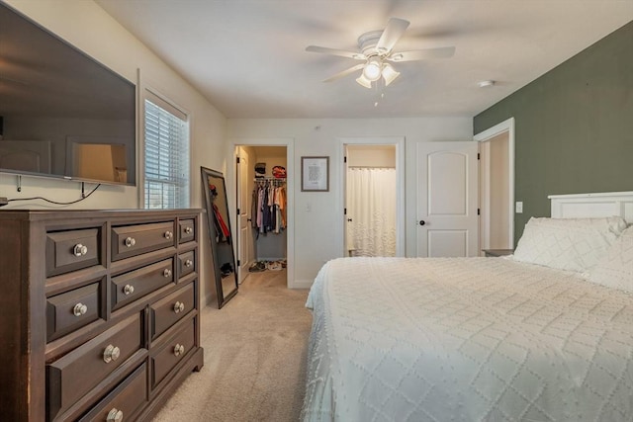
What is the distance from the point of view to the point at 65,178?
54.2 inches

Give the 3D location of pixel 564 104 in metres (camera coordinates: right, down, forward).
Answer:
(2.04, -0.88, 2.45)

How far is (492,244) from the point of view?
13.2 ft

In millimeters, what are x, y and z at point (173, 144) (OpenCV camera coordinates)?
(-1305, -605, 2717)

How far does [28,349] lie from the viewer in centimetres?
86

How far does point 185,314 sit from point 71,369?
33.2 inches

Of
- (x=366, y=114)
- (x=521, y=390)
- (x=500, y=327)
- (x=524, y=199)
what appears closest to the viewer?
(x=521, y=390)

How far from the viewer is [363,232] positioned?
550cm

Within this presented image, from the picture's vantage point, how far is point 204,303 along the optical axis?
329cm

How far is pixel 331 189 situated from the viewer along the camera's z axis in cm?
405

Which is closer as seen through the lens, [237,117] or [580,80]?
[580,80]

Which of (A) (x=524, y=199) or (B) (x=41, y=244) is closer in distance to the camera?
(B) (x=41, y=244)

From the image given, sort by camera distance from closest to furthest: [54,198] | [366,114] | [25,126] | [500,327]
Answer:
[500,327], [25,126], [54,198], [366,114]

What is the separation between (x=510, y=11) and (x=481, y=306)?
5.78 feet

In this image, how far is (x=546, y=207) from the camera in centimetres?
270

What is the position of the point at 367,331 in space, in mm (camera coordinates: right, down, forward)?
(168, 398, 981)

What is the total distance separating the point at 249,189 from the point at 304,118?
74.3 inches

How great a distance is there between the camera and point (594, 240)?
1.81m

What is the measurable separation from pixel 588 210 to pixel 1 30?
3444 mm

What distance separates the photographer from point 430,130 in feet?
13.2

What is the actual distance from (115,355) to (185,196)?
6.25 feet

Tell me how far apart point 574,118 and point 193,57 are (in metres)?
3.06
